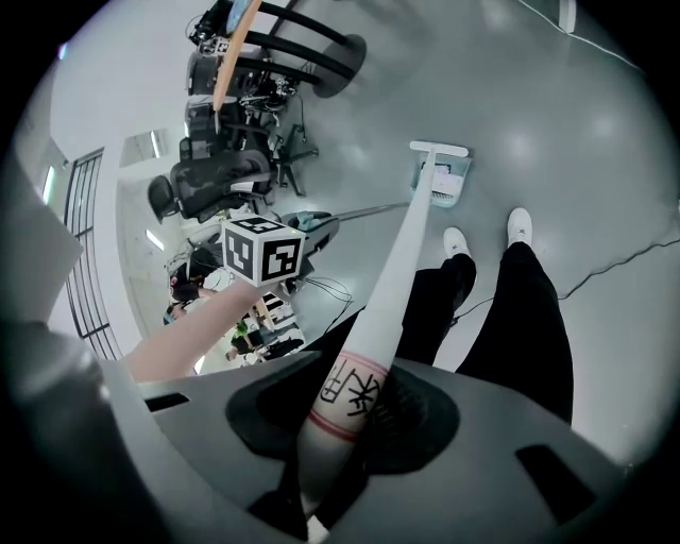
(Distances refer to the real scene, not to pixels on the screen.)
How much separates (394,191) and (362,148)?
1.178 ft

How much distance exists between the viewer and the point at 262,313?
2.60 metres

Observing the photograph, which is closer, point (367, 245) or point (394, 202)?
point (394, 202)

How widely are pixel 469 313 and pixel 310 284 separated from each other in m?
1.58

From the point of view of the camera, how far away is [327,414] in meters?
0.07

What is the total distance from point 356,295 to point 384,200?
0.79 m

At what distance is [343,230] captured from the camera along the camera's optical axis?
1201 millimetres

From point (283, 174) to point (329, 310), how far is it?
4.985ft

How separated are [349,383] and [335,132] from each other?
4.468 ft

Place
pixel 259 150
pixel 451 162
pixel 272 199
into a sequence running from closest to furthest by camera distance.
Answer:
pixel 451 162 < pixel 259 150 < pixel 272 199

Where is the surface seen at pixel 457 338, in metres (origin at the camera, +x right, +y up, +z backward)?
(0.674, -0.389, -0.779)

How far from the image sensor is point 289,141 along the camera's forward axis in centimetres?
125.5

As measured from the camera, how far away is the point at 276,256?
181 mm

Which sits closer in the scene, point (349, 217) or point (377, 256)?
point (349, 217)

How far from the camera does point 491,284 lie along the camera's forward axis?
58.1 cm

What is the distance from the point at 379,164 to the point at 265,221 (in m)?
0.88

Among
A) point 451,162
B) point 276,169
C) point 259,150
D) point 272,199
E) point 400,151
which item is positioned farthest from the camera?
point 272,199

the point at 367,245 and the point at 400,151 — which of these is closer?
the point at 400,151

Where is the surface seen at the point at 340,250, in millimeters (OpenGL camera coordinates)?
(-9, 176, -1307)

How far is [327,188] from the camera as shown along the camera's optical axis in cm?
117.9

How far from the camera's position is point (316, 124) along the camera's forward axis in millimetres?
1030

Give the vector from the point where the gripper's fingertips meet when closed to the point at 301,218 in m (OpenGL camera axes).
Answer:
(-0.065, 0.148, -0.167)

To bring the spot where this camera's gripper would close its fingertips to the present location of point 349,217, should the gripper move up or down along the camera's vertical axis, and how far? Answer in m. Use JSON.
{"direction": "up", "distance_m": 0.168}

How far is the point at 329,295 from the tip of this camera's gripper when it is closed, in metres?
1.57

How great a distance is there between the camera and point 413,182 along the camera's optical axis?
27.88 inches

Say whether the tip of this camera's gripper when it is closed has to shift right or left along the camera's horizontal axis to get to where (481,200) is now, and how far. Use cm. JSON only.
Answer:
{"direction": "right", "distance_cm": 59.7}

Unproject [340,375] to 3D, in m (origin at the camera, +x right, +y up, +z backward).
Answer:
(-0.001, -0.054, -0.074)
